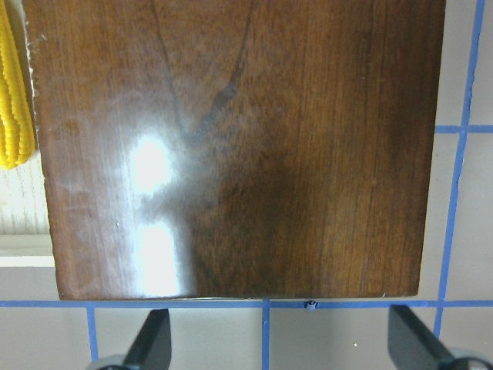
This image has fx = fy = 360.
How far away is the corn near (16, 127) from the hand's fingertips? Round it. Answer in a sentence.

Distance from the claw tips to the corn near (16, 127) is estimated at 10 inches.

